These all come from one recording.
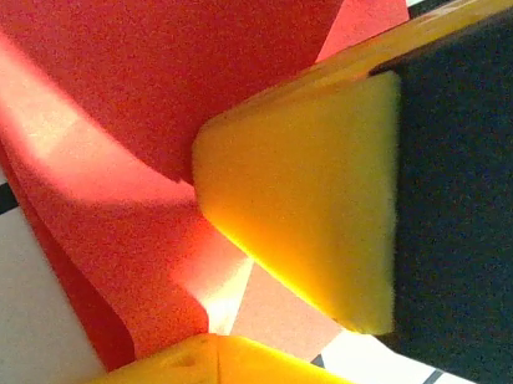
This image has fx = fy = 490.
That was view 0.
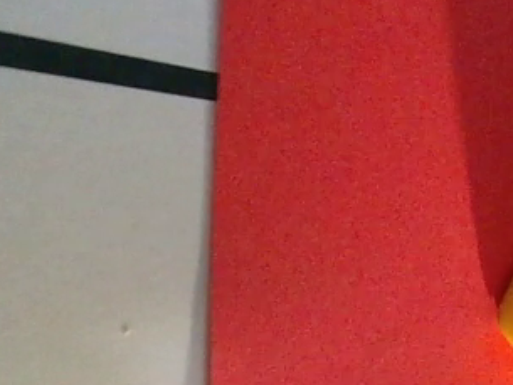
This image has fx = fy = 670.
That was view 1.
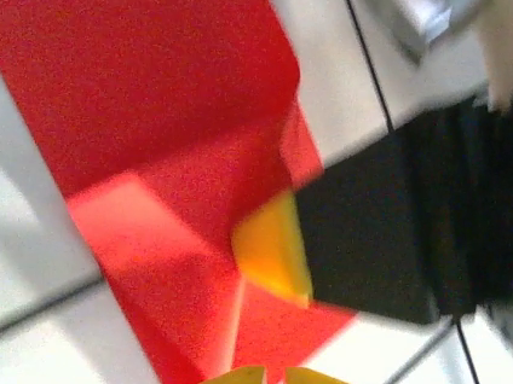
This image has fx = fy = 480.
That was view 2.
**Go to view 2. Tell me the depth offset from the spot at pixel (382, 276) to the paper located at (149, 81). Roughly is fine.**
The gap is 3 cm.

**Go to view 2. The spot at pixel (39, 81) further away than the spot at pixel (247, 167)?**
No.

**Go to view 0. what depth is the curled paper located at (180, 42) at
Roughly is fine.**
Depth: 8 cm.

